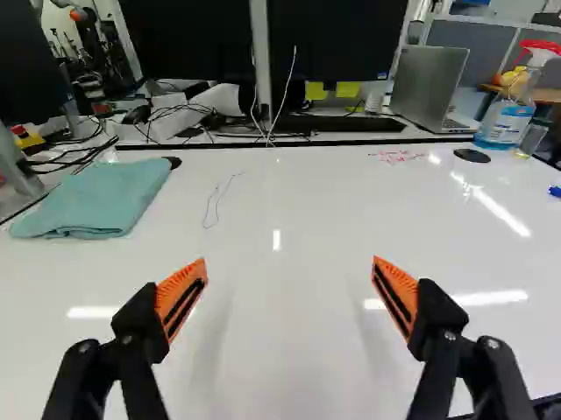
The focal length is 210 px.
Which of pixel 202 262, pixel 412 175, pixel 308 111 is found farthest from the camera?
pixel 308 111

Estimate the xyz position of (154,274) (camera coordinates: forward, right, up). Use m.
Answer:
(0.276, -0.178, -0.075)

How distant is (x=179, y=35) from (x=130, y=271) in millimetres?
665

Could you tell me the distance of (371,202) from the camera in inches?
15.93

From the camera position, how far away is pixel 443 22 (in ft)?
5.102

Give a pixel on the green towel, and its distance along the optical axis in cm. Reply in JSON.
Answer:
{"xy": [101, 199], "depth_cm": 37.3}

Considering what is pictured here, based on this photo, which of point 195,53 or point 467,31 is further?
point 467,31

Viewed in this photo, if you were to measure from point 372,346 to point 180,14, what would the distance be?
0.840 meters

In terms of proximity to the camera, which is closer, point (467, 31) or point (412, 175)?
point (412, 175)

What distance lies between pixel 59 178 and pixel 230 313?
66.9 cm

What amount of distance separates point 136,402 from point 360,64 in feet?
2.746

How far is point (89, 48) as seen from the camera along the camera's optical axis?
151.28 inches

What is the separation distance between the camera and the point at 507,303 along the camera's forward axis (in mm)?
244

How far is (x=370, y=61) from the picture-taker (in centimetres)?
64.0

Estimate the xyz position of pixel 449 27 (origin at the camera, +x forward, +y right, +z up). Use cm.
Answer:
(159.2, 128.1, 151.6)

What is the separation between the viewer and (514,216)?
14.61 inches

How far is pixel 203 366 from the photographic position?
19.6cm

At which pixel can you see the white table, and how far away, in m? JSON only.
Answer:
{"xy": [289, 201], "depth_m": 0.407}

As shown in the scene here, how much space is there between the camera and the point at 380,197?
0.418 m
